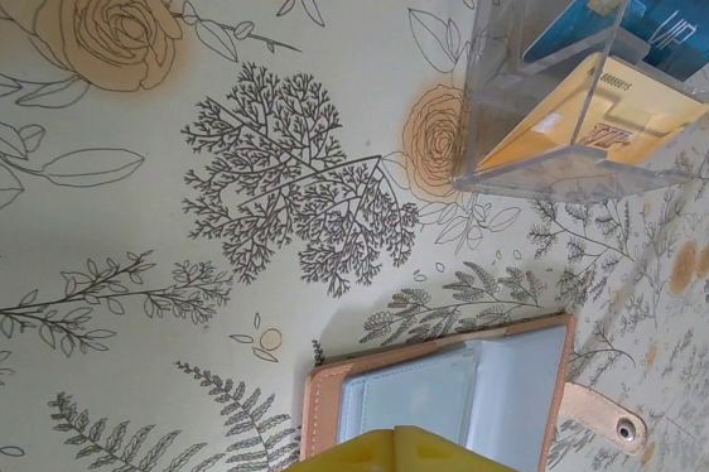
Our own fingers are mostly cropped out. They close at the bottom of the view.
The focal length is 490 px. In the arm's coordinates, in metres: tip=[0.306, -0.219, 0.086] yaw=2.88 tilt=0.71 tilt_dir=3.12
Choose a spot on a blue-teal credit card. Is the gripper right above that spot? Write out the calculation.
Blue-teal credit card: pixel (689, 14)
Where the gripper would land: (242, 338)
Offset right in the picture ~ 0.149 m
Offset up in the picture ~ 0.095 m
Picture right, in the arm's axes = (cos(yaw), sin(yaw)) = (cos(2.88), sin(2.88)) = (-0.966, 0.259)
Picture up, in the arm's axes = (-sin(yaw), cos(yaw)) = (-0.259, -0.966)
Move = offset right * picture right + offset up * picture up = 0.149 * (-0.966, 0.259) + 0.095 * (-0.259, -0.966) = (-0.169, -0.053) m
New position = tip + move = (0.306, -0.219) + (-0.169, -0.053) = (0.137, -0.272) m
Distance to move = sqrt((-0.169)**2 + (-0.053)**2) = 0.177 m
Lined up (within 0.02 m)? 0.177 >= 0.02, so no
